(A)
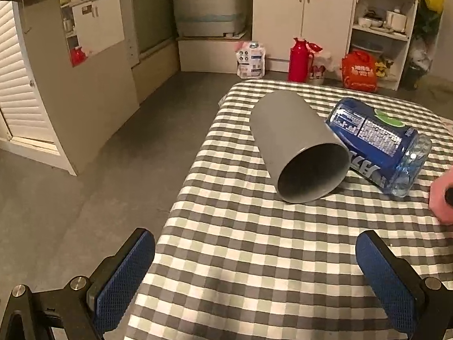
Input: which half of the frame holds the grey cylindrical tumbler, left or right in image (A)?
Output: Right
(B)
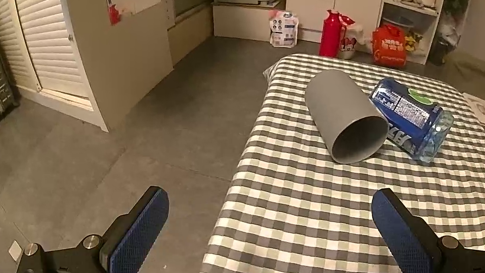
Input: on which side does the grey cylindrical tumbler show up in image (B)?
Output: Right
